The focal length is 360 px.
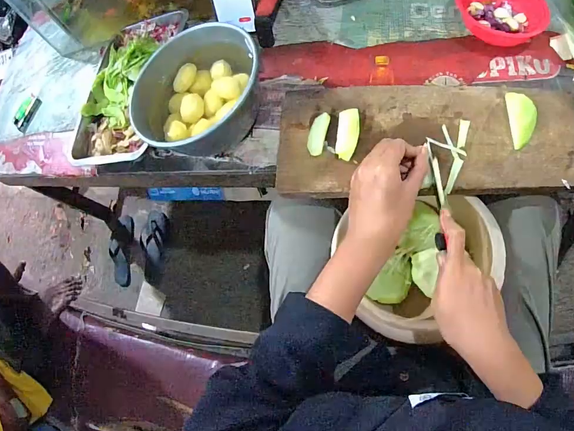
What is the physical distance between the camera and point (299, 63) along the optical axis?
538mm

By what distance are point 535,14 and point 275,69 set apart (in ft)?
1.447

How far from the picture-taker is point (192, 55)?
512 mm

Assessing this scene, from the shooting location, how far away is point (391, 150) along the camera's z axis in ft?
1.223

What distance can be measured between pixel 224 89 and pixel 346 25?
0.228 meters

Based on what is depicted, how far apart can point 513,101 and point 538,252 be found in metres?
0.205

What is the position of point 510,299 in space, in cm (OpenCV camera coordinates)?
(28.0, 11.6, 39.4)

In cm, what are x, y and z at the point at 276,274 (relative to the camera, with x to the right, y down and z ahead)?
(-1.7, 8.5, 52.3)

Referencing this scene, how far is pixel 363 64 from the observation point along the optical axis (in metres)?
0.508

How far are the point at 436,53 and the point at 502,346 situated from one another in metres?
0.432

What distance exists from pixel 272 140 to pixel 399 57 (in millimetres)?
230

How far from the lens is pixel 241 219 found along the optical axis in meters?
1.241

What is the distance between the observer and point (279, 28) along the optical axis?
0.561 metres

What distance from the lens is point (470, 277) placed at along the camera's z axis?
329 millimetres

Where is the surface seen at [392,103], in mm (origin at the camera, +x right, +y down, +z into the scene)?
(134, -147, 442)

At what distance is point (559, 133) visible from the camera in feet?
1.211

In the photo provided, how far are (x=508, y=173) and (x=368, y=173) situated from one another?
7.21 inches

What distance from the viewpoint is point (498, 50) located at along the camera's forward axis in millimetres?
461
